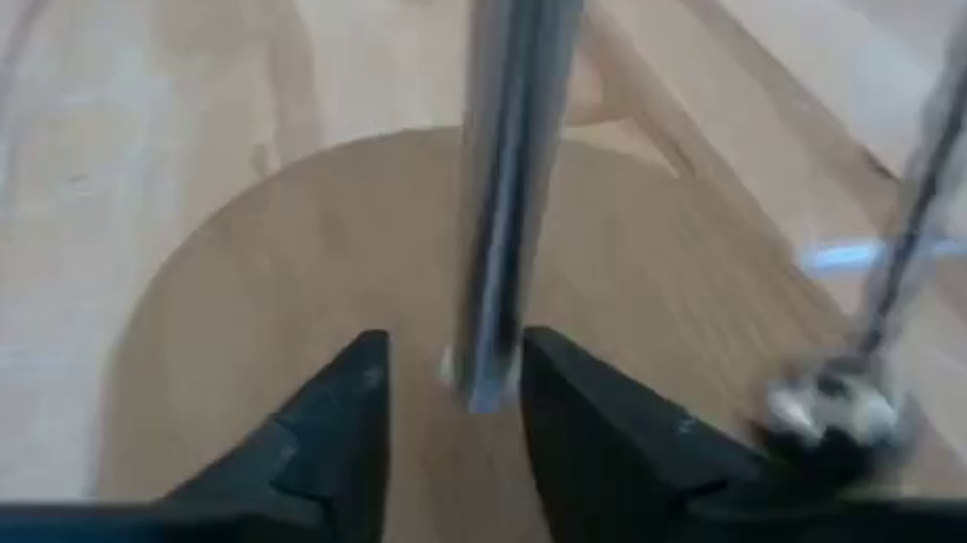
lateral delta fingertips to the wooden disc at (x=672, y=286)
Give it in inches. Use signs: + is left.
-2.4

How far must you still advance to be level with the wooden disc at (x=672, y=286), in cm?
6.6

